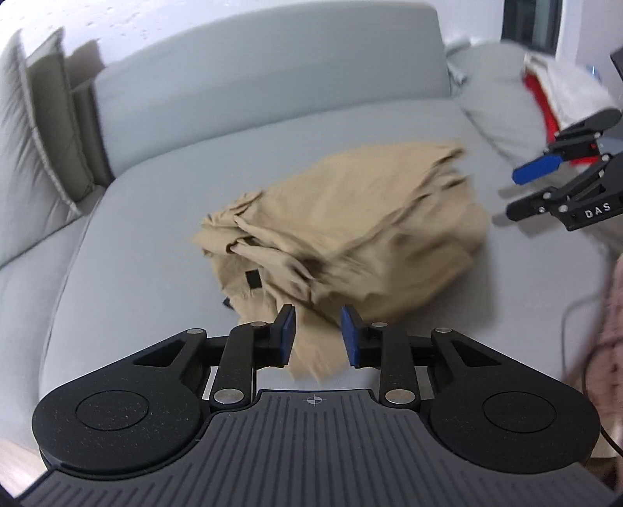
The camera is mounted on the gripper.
Query: In the actual world, point (191, 68) is how far from point (320, 119), in cm? No need to be exact.
Result: 31 cm
Query: In the actual world, point (489, 141) is how far from point (159, 224), in cm? No need to be exact.
Result: 61 cm
Query: In the actual world, point (263, 357) is how far from point (506, 330), in cm? No need to be exact.
Result: 25 cm
Query: Along the viewing direction, how far away is point (506, 330), in cm? No need to be exact.
Result: 24 cm
Query: Which is the closer of the two, point (489, 141) or point (326, 81)?
Result: Point (489, 141)
Query: Determine whether point (159, 224) or point (191, 68) is closer to the camera.
Result: Point (159, 224)
Query: Checking: how far is point (320, 119) from my camera right now, in cm? No need to be exact.
Result: 55 cm
Query: Point (263, 357) is how far from the camera, in cm? No need to be exact.
Result: 11 cm
